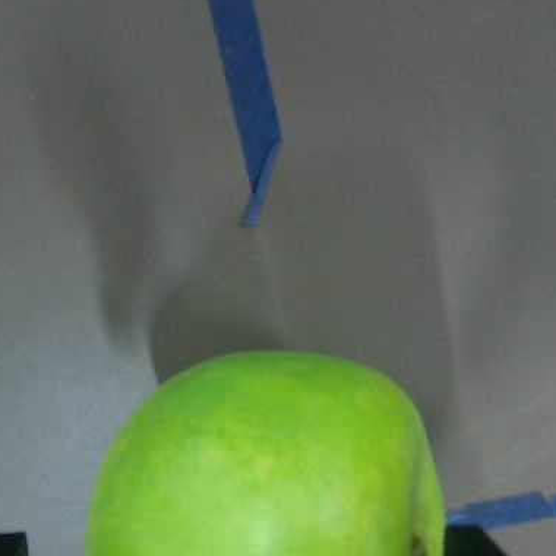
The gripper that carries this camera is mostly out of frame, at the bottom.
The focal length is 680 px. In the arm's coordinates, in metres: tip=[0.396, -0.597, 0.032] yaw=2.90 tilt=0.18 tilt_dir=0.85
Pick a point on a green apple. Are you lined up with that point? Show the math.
Green apple: at (268, 517)
Going straight down, the gripper lands at: (233, 468)
Error right in the image ≈ 0.007 m
Error up in the image ≈ 0.029 m, ignoring height (the point only appears below the landing spot because of the viewpoint)
Image right, in the arm's axes = (cos(yaw), sin(yaw)) = (cos(2.90), sin(2.90)) = (-0.971, 0.239)
Image up, in the arm's axes = (-sin(yaw), cos(yaw)) = (-0.239, -0.971)
Move = error right × image right + error up × image up = 0.007 × (-0.971, 0.239) + 0.029 × (-0.239, -0.971) = (-0.014, -0.026) m
Goal = tip + move = (0.396, -0.597) + (-0.014, -0.026) = (0.382, -0.623) m
Distance to move = √((-0.014)² + (-0.026)²) = 0.030 m
Lined up (within 0.02 m)? 0.030 ≥ 0.02, so no
